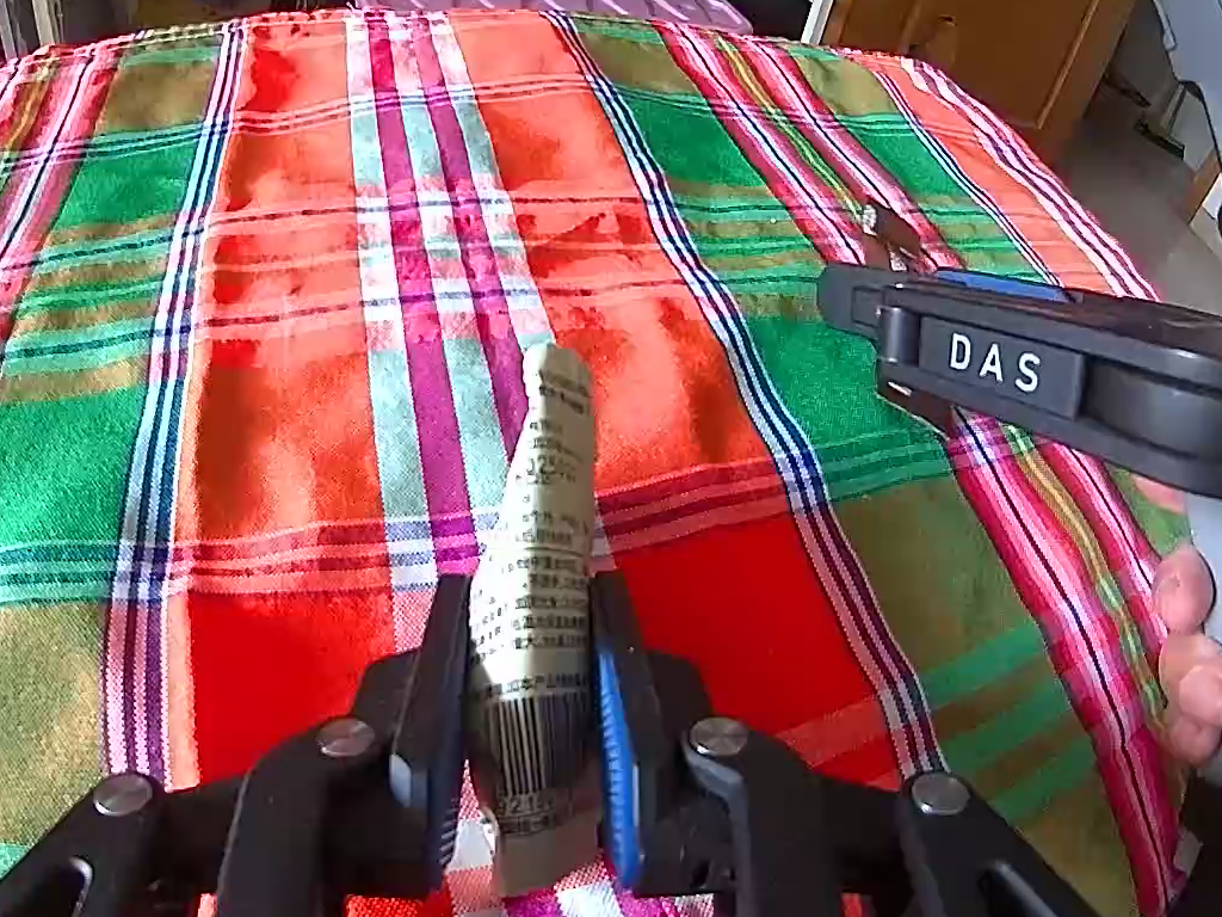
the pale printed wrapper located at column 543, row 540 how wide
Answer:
about 1.7cm
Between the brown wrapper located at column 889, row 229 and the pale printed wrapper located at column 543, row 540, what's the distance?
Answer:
about 19.4cm
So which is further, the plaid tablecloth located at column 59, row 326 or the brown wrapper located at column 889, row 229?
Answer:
the brown wrapper
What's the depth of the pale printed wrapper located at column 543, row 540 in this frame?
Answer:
about 10.1cm
